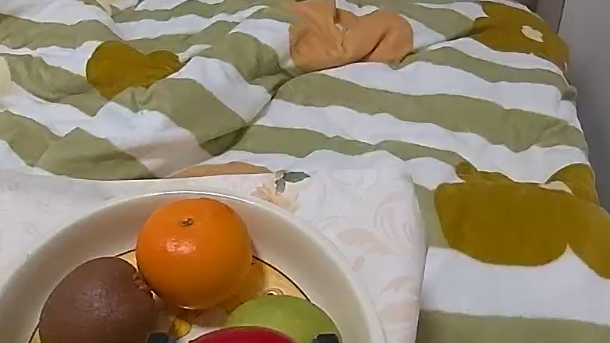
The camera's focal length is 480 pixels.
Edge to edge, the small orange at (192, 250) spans 5 cm.
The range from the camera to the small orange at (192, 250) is 22 cm.
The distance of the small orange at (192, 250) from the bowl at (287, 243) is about 5 cm.
